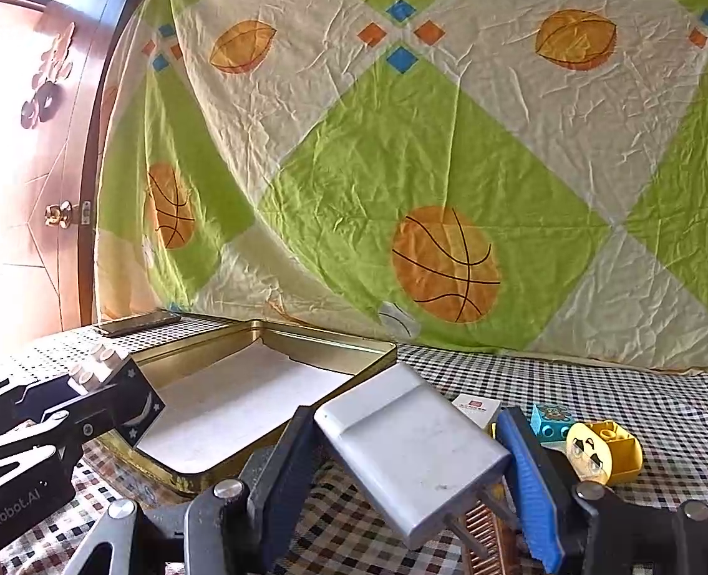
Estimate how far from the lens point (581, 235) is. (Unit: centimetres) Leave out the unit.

45.3

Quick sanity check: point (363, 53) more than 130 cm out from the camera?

no

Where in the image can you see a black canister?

not in frame

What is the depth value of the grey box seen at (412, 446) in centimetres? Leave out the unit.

9.5

